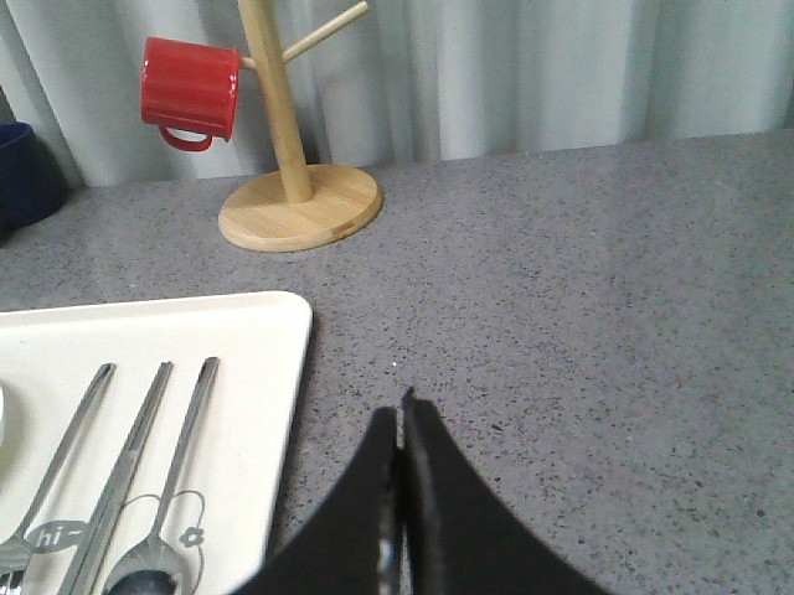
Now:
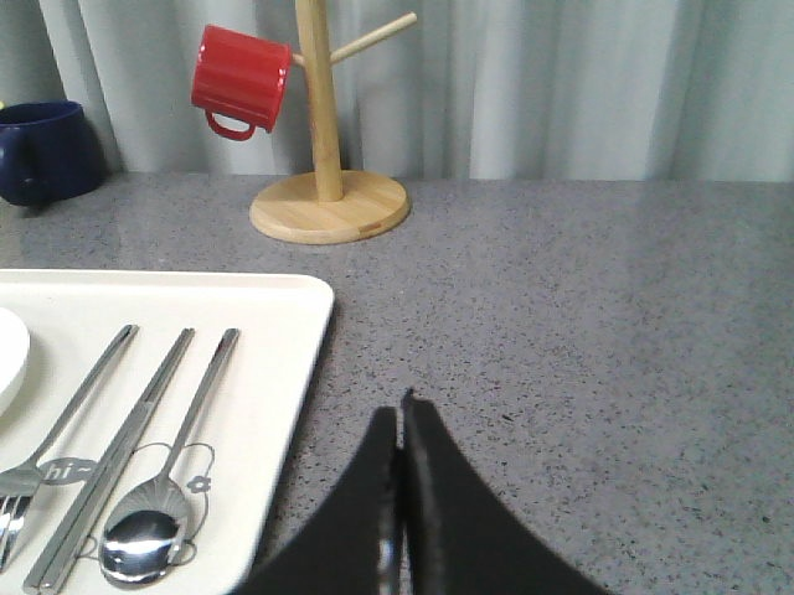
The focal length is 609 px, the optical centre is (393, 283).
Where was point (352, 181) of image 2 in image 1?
[321, 177]
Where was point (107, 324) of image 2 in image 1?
[83, 365]
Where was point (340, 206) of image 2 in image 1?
[310, 206]
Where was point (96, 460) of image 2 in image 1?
[85, 521]
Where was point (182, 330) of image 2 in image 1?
[160, 364]
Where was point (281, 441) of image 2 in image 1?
[270, 480]
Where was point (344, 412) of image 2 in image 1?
[332, 439]
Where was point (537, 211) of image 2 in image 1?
[512, 190]
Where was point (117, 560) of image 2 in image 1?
out of view
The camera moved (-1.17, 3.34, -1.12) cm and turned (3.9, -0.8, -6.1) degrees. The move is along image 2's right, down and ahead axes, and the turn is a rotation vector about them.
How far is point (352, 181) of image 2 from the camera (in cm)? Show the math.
Match in image 1: (321, 177)
Lens distortion: small
With the camera's turn undone = (321, 177) rotated by (-3.9, 0.8, 6.1) degrees = (340, 213)
Parallax in y = 213 - 181 = 32 px
Pixels from centre = 213 - 283 = -70 px
Depth = (focal length · move down - pixels from centre · move ahead) / parallax = (609 · 3.34 - (-70) · (-1.12)) / 32 = (2034.06 - 78.4) / 32 = 1955.66 / 32 = 61.1 cm
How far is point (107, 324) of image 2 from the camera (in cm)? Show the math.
Match in image 1: (83, 365)
Lens distortion: small
With the camera's turn undone = (83, 365) rotated by (-3.9, 0.8, 6.1) degrees = (82, 374)
Parallax in y = 374 - 324 = 50 px
Pixels from centre = 374 - 283 = 91 px
Depth = (focal length · move down - pixels from centre · move ahead) / parallax = (609 · 3.34 - 91 · (-1.12)) / 50 = (2034.06 - (-101.92)) / 50 = 2135.98 / 50 = 42.7 cm
